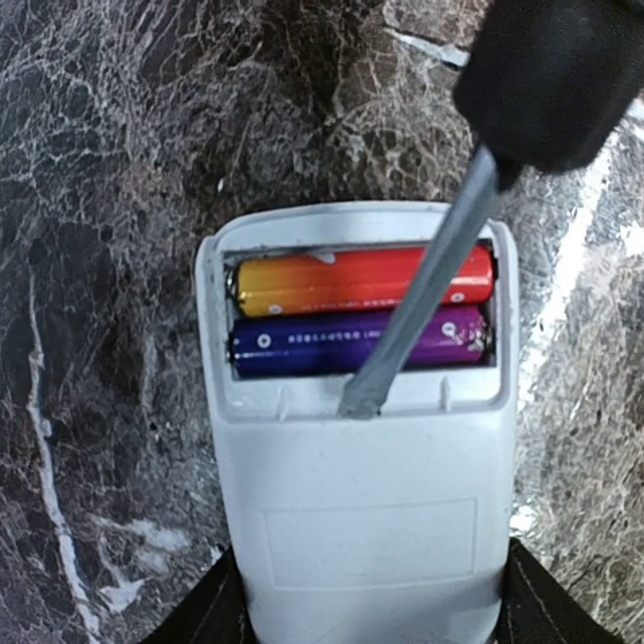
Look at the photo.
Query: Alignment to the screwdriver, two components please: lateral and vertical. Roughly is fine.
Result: 9 mm to the right and 91 mm up.
